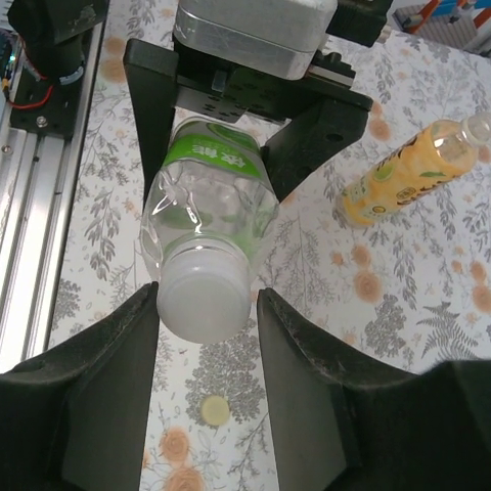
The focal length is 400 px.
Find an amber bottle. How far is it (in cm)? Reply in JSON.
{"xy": [415, 169], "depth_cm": 42.0}
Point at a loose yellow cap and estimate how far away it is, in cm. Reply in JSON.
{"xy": [213, 411], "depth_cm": 42.5}
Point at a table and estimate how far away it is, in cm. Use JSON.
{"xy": [456, 338], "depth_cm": 54.2}
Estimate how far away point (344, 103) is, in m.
0.167
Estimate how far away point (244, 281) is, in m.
0.138
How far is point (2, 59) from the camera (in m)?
0.488
